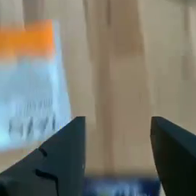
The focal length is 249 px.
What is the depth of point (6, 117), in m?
0.16
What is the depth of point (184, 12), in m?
0.20
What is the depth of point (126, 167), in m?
0.18
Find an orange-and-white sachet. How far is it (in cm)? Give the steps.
Location: (15, 83)
Edge pixels: (11, 27), (23, 146)
Size in the image = sqrt((23 - 11)**2 + (146 - 27)**2) = 120 px
True size ~ 8.1 cm
Distance from the camera = focal length * true size / size in the image = 249 * 8.1 / 120 = 16.8 cm
